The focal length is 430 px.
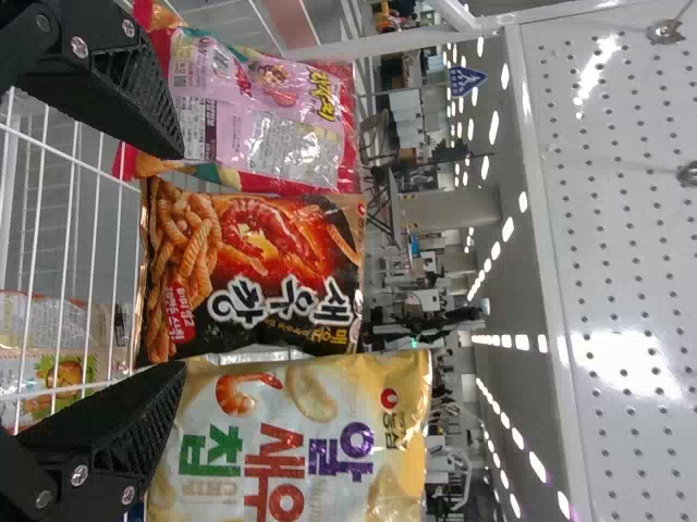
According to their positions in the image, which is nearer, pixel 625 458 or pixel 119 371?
pixel 625 458

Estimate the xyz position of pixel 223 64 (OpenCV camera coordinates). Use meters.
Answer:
(-0.119, -0.179, 0.393)

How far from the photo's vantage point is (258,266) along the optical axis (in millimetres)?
366

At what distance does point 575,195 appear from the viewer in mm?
395

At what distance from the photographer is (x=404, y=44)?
0.458m

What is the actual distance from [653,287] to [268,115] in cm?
37.8

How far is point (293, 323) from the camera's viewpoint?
0.378 meters

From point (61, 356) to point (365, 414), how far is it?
30.8 cm

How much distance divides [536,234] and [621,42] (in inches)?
8.18

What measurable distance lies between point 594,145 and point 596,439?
10.39 inches

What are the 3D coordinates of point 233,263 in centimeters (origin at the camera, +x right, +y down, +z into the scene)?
(-10.1, 0.4, 36.3)

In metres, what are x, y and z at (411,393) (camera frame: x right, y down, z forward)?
(0.050, 0.116, 0.369)

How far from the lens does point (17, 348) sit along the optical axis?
395 millimetres

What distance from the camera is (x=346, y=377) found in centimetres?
36.8

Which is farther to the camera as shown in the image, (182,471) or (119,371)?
(119,371)

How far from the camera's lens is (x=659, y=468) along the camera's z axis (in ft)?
1.128

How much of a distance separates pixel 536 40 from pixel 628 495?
42.2 cm

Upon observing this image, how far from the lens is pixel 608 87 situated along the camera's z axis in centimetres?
40.6

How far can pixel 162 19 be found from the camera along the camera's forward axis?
1.298ft

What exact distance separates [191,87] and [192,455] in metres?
0.307
